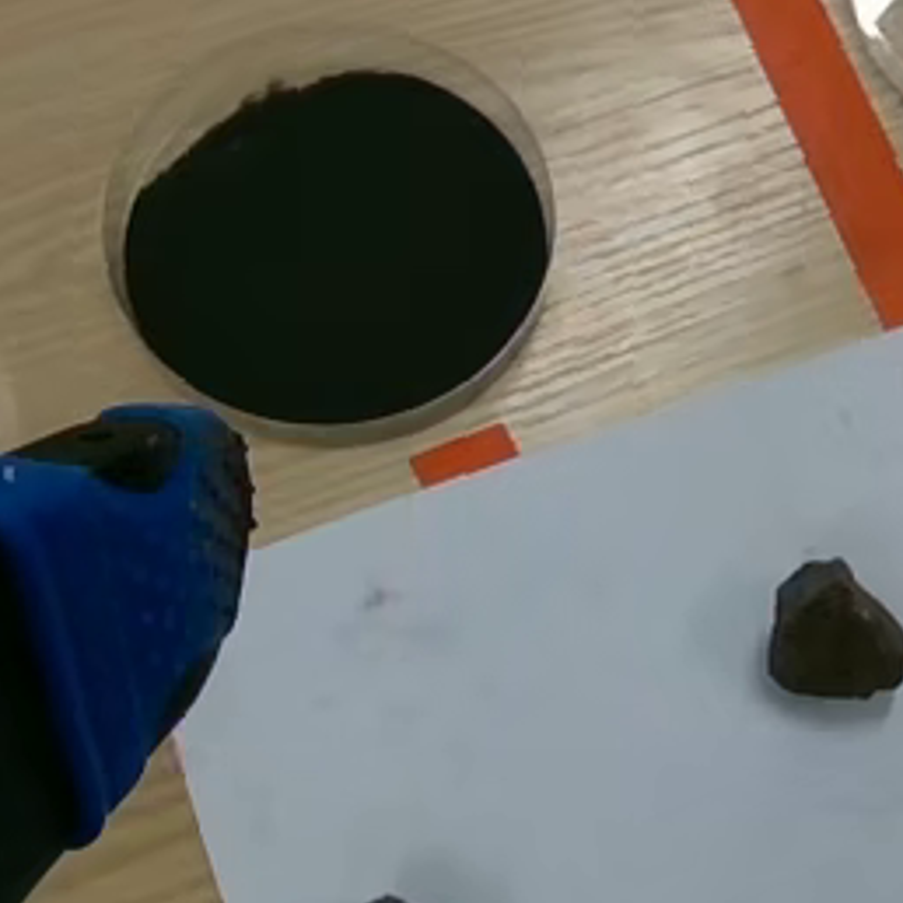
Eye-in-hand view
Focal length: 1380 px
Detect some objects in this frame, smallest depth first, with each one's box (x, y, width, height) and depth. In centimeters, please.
- orange tape strip: [410, 424, 108, 62]; 27.2 cm
- black powder: [122, 70, 428, 357]; 27.9 cm

